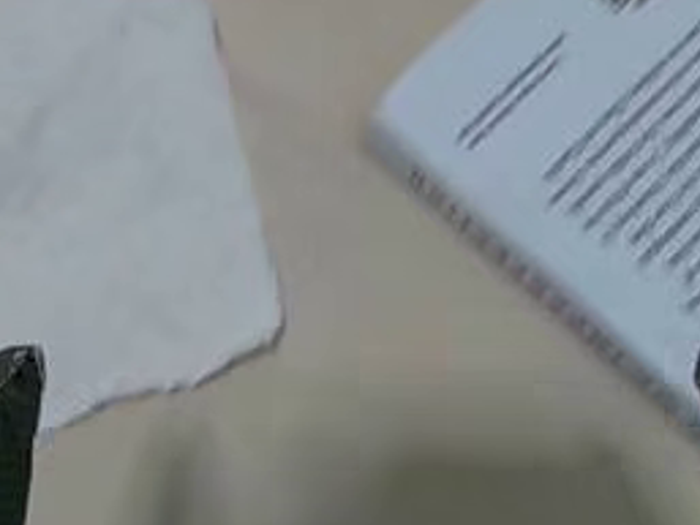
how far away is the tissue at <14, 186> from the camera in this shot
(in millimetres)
The depth of the tissue at <14, 186> is 223 millimetres.
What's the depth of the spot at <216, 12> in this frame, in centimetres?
The camera is separated from the spot at <216, 12> by 23.9 centimetres.
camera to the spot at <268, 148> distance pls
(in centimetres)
The depth of the spot at <268, 148> is 22.5 centimetres.
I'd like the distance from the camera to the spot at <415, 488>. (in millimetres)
In camera coordinates, the spot at <415, 488> has a depth of 199 millimetres.
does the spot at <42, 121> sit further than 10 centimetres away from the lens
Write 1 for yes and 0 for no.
1
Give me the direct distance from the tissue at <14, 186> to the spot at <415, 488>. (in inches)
The distance of the tissue at <14, 186> from the spot at <415, 488> is about 3.9 inches.
